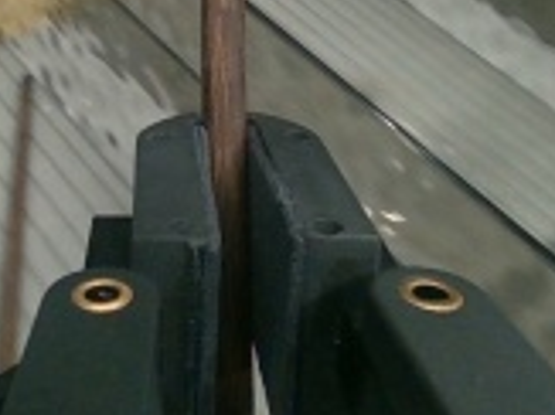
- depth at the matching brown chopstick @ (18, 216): 252 millimetres.
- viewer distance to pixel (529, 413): 61 millimetres.
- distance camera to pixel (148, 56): 224 millimetres.
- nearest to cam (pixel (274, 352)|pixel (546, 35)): Pixel (274, 352).
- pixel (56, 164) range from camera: 269 millimetres.
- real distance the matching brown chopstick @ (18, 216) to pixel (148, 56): 77 millimetres.
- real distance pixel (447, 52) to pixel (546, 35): 43 millimetres.
